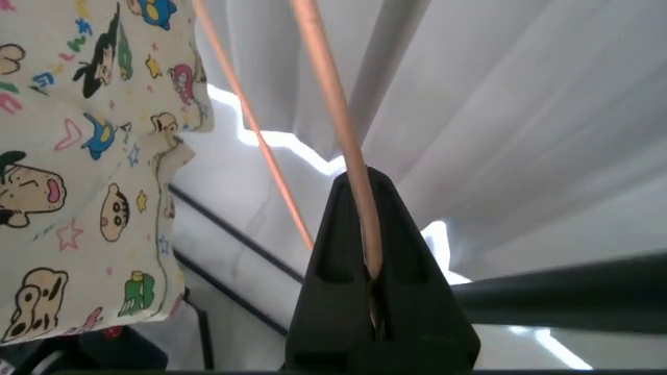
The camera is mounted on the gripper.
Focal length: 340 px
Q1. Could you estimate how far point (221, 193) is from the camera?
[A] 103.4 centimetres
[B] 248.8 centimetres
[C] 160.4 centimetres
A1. A

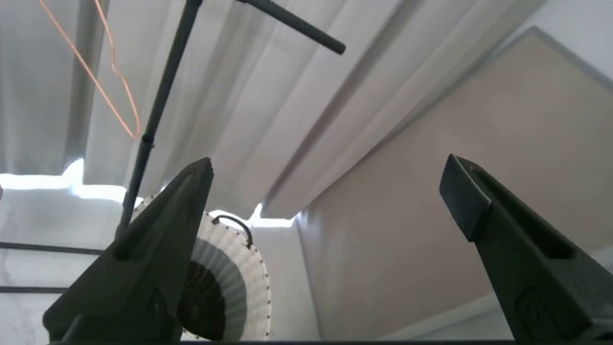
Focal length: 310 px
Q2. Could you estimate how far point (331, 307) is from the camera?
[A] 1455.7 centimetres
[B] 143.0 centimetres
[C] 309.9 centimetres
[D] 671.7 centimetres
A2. B

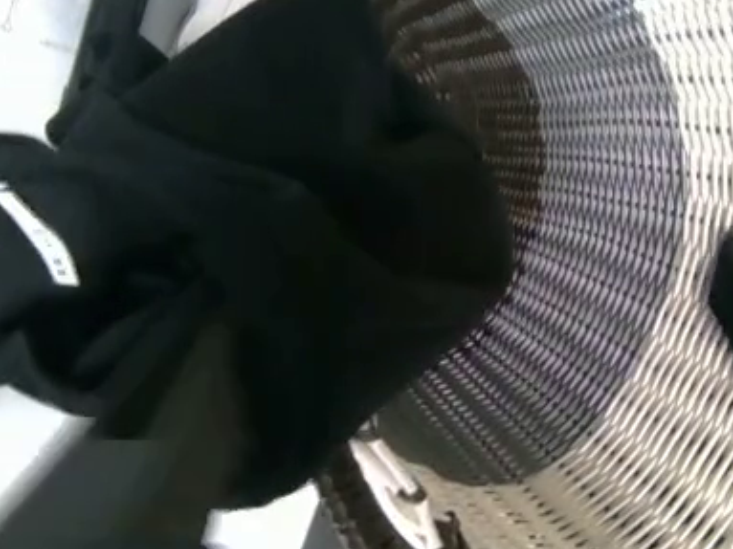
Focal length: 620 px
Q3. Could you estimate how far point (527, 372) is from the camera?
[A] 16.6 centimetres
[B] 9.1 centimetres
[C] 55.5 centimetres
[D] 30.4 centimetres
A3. C

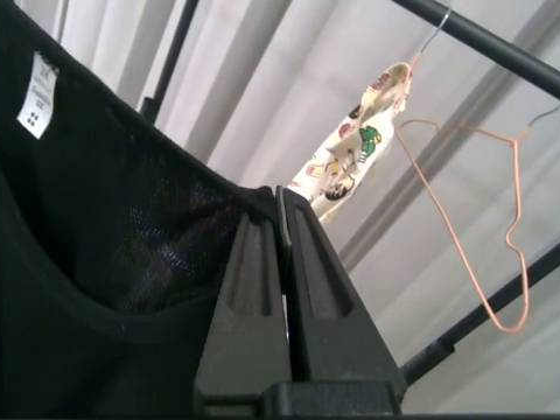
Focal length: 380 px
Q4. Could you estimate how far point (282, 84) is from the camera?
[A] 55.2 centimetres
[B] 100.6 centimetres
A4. B

